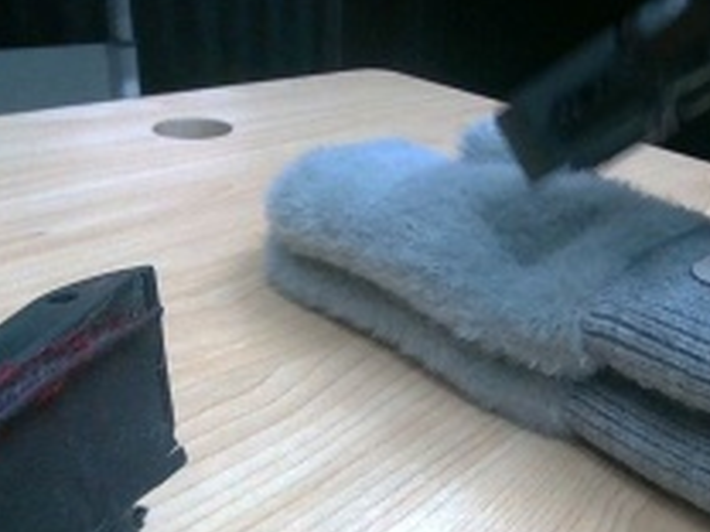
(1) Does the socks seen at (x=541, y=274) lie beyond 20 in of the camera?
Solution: No
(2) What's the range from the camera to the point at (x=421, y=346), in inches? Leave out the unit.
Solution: 9.9
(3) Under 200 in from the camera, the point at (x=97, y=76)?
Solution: Yes
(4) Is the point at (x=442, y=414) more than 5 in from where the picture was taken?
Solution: Yes
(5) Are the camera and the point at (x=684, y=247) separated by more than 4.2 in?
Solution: Yes
